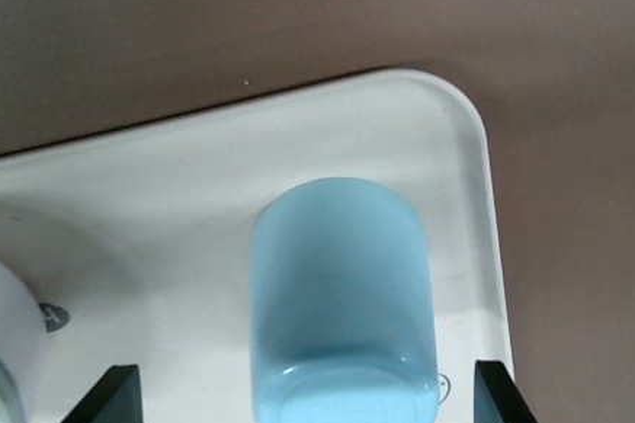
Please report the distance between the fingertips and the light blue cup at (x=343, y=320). 0.018 metres
